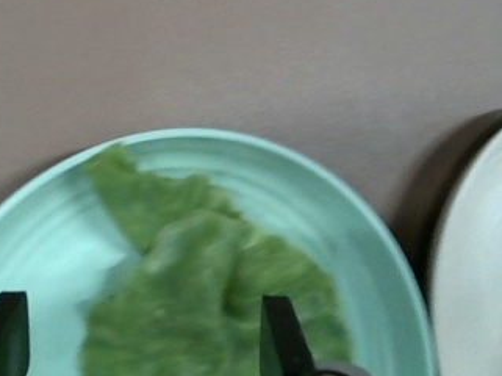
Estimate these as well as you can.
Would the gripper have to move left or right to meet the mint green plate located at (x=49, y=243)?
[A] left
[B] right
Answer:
[A]
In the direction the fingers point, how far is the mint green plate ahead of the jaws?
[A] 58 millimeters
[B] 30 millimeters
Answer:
[A]
